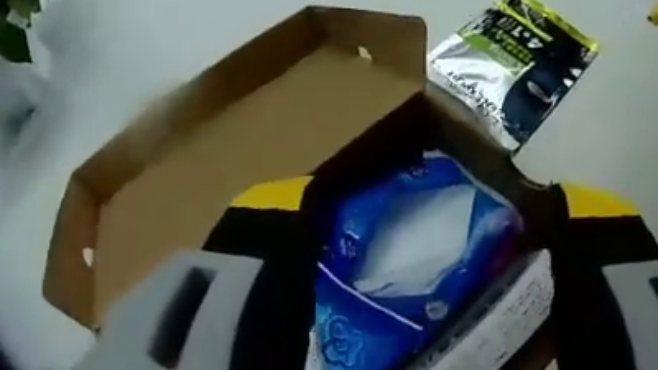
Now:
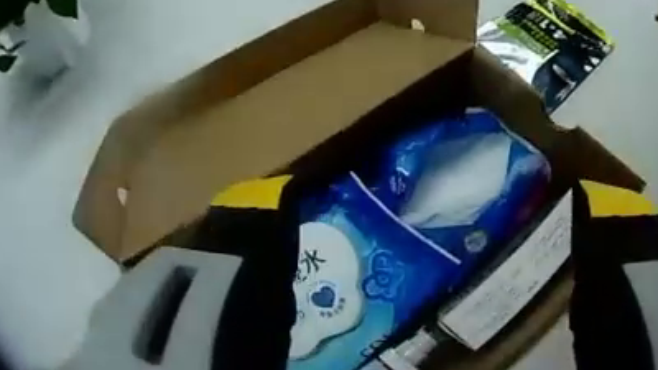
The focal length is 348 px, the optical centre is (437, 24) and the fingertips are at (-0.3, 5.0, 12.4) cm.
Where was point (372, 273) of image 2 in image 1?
[330, 339]
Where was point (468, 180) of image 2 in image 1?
[425, 241]
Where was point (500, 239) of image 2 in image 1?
[465, 303]
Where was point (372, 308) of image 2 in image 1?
out of view
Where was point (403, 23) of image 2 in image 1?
[350, 50]
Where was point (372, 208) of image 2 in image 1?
[321, 275]
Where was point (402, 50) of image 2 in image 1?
[349, 84]
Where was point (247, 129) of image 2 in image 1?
[200, 175]
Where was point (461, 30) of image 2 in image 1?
[410, 65]
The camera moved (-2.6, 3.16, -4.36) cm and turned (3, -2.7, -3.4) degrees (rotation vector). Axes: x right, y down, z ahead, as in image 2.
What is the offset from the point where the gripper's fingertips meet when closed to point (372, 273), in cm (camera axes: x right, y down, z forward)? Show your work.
Match in image 1: (330, 339)
Lens distortion: too large to triangulate
Depth by eye ≈ 16.3 cm
Right of the camera ≈ -3.8 cm
Down from the camera ≈ 14.6 cm
From the fingertips = (right, down, depth) - fingertips = (-3.8, 14.6, 16.3) - (-0.3, 5.0, 12.4) = (-3.5, 9.6, 3.9) cm
Would the fingertips close on that exact spot? no
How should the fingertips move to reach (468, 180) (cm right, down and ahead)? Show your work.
Match in image 1: (425, 241)
Lens distortion: too large to triangulate
Depth by eye ≈ 20.4 cm
Right of the camera ≈ 2.0 cm
Down from the camera ≈ 9.8 cm
From the fingertips = (right, down, depth) - fingertips = (2.0, 9.8, 20.4) - (-0.3, 5.0, 12.4) = (2.3, 4.8, 8.0) cm
Would the fingertips close on that exact spot? no
